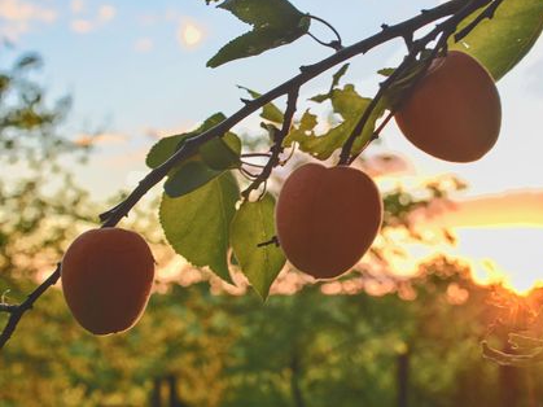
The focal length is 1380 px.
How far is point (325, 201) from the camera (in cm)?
56.4
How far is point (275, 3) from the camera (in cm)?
56.1
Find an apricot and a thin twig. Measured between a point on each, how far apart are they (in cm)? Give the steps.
Apricot: pixel (327, 218), depth ≈ 56.2 cm
Thin twig: pixel (276, 144), depth ≈ 55.8 cm
Difference in the image plane ≈ 3.6 cm
Depth difference = 56.2 - 55.8 = 0.4 cm
Distance = √(difference in the image plane² + depth difference²) = √(3.6² + 0.4²) = 3.6 cm
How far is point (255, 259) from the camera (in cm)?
61.0
